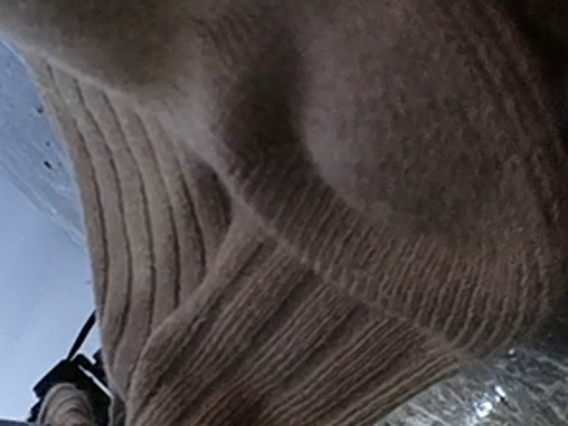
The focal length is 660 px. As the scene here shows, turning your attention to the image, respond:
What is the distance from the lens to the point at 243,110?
0.186 feet

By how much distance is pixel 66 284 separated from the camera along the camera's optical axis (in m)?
0.79

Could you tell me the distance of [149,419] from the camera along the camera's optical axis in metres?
0.08

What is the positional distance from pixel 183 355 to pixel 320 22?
49 mm

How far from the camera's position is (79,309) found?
796mm

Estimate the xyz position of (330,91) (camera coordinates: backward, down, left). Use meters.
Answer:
(-0.051, -0.009, -0.004)

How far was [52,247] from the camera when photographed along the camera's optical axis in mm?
780

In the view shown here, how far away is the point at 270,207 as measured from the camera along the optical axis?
0.06 m

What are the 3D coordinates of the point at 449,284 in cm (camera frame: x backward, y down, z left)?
(-6.0, 0.6, -1.5)

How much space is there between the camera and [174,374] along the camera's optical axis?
8.2 centimetres

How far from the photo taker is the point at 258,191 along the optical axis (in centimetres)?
6.2

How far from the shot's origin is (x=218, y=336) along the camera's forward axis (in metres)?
0.08

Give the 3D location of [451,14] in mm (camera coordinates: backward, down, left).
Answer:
(-40, -12, -11)
